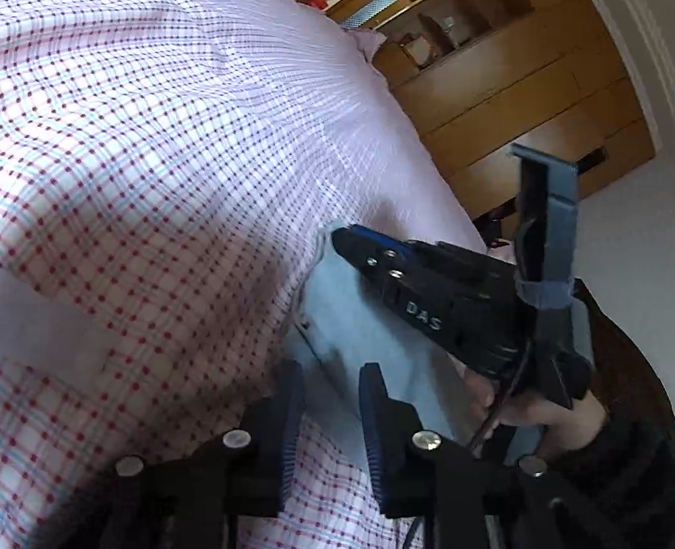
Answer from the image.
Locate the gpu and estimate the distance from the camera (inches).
I don't see any gpu in this image.
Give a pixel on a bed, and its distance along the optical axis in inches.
[112, 146], 4.4 inches
